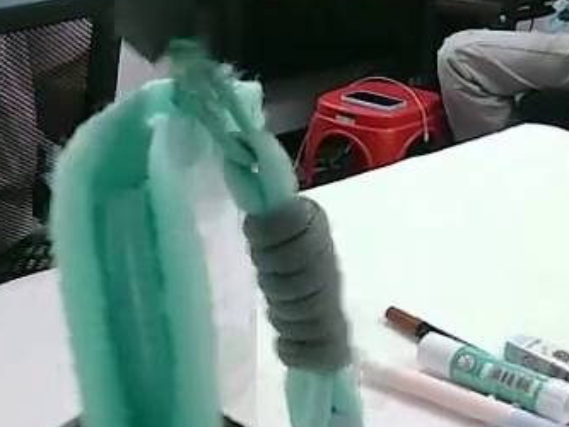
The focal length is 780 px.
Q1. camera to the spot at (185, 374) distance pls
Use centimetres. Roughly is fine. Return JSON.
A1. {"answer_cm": 10}

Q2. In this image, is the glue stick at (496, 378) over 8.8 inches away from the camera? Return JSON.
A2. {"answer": true}

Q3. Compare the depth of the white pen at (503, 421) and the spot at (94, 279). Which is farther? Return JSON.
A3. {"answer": "white pen at (503, 421)"}

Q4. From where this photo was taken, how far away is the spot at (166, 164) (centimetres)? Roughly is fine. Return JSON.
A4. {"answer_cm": 11}

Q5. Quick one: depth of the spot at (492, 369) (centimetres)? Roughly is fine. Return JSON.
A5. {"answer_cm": 42}

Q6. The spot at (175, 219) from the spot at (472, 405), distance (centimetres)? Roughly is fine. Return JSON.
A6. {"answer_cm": 34}

